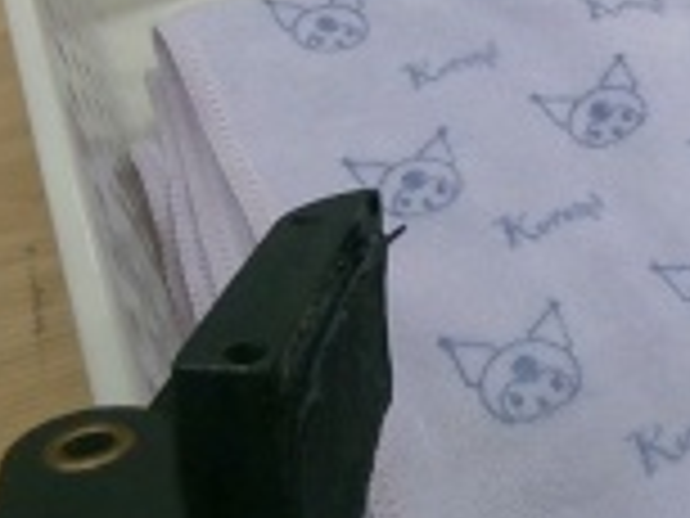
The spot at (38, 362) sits 9.8 inches from the camera.
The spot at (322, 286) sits 3.4 inches from the camera.
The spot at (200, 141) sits 10.0 inches from the camera.
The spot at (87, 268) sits 6.4 inches from the camera.
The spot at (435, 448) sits 7.6 inches from the camera.
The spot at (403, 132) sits 9.7 inches from the camera.
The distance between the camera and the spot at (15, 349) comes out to 10.0 inches.
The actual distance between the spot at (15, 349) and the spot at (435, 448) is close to 4.4 inches.
